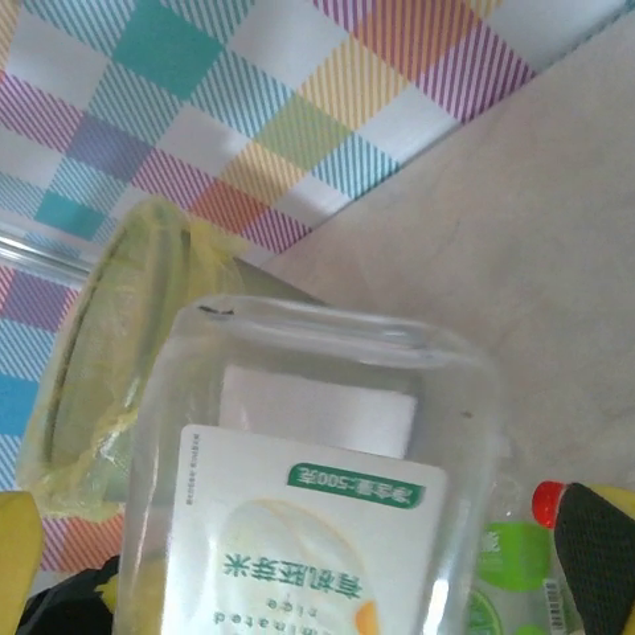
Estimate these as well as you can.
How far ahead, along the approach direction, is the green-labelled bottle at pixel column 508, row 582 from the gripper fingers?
149 mm
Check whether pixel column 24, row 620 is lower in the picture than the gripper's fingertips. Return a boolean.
True
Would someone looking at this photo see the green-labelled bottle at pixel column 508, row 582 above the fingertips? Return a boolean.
False
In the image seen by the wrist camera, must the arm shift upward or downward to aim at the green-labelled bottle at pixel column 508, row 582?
Down
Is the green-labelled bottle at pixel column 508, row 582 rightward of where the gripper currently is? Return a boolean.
True
